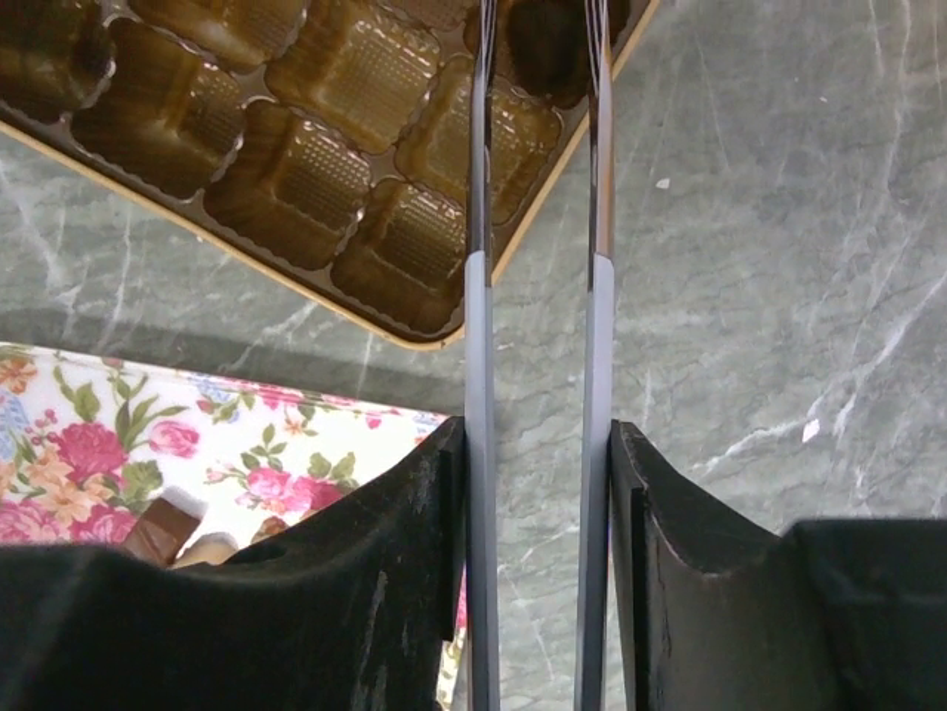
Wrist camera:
To remove the part of the floral tray at (70,433) from the shot by discarding one half, left or right, which half goes?
Left.

What sign is the floral tray at (70,433)'s horizontal offset from centre if rightward counts as positive, positive or negative?
Negative.

